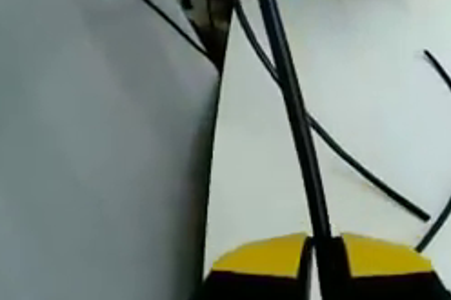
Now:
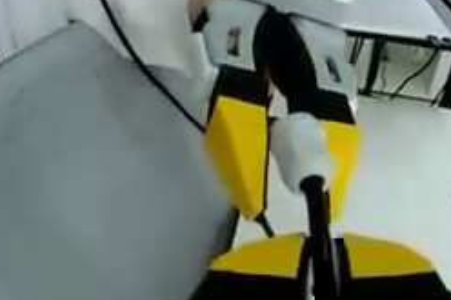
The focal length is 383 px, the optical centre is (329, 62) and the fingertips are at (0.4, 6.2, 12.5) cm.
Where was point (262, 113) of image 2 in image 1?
out of view
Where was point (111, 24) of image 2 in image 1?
out of view
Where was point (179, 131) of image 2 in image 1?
[148, 23]
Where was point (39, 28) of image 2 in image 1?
out of view
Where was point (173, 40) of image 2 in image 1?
out of view
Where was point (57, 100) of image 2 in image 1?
out of view
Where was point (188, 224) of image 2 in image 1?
[166, 113]
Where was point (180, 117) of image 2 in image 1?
[148, 9]
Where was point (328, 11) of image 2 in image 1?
out of view
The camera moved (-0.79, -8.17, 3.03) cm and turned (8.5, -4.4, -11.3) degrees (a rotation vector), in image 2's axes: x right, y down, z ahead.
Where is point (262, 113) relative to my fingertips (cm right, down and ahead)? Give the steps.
Match in image 1: out of view, so can't triangulate
Depth by eye ≈ 15.0 cm
Right of the camera = (x - centre x) · depth / focal length = (262 - 329) · 15.0 / 383 = -2.6 cm
Down from the camera = (y - centre y) · depth / focal length = (113 - 62) · 15.0 / 383 = 2.0 cm
From the fingertips = (right, down, depth) - fingertips = (-2.6, 2.0, 15.0) - (0.4, 6.2, 12.5) = (-3.0, -4.2, 2.5) cm
Would closing now pinch that exact spot? no
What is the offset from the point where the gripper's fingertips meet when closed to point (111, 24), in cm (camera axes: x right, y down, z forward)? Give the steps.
Match in image 1: out of view, so can't triangulate
Depth by eye ≈ 24.4 cm
Right of the camera ≈ -15.8 cm
Down from the camera ≈ -2.7 cm
From the fingertips = (right, down, depth) - fingertips = (-15.8, -2.7, 24.4) - (0.4, 6.2, 12.5) = (-16.2, -8.9, 11.9) cm
Would closing now pinch that exact spot? no
